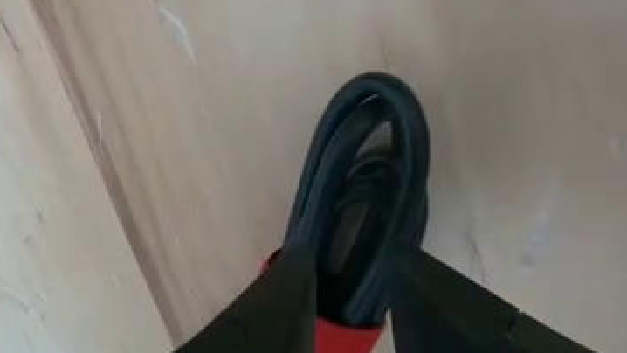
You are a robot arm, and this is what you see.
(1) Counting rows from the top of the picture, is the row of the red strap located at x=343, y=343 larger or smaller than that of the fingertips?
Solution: larger
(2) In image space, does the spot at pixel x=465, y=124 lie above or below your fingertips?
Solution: above
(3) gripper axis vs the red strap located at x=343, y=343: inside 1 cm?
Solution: no
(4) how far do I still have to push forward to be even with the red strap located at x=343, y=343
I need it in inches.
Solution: 0.5
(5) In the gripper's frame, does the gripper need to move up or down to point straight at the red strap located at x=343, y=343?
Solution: down
